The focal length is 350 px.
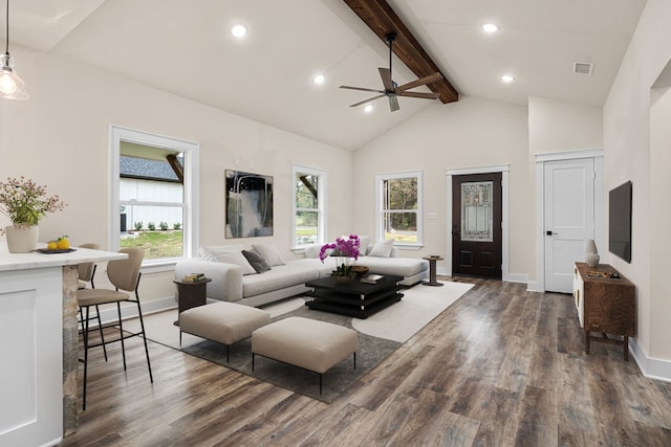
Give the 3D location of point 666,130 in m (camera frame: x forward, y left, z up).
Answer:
(2.60, -2.46, 0.69)

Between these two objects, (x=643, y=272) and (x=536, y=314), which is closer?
(x=643, y=272)

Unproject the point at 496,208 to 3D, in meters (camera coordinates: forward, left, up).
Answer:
(6.80, -3.13, 0.29)

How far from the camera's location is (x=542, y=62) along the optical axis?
4.26 m

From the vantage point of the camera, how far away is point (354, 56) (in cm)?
510

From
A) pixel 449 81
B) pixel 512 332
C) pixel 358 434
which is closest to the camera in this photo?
pixel 358 434

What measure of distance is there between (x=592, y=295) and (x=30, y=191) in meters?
4.32

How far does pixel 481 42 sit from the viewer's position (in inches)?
169

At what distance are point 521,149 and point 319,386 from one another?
19.5ft

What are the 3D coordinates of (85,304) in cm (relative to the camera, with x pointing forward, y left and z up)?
(235, 168, -54)

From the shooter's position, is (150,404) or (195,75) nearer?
(150,404)

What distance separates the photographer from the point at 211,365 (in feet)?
9.37

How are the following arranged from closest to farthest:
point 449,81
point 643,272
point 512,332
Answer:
point 643,272 < point 512,332 < point 449,81

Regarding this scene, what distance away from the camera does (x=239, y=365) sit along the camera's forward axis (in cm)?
285

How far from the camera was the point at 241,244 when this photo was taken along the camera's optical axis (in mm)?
5652

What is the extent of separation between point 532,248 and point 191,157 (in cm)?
572

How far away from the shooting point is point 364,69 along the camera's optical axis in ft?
18.0

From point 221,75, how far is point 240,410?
404cm

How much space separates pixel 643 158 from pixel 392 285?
9.57 feet

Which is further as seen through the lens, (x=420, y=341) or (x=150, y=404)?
(x=420, y=341)

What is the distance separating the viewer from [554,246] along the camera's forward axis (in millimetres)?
5527

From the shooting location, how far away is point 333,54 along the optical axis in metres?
4.93

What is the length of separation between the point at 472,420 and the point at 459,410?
109mm
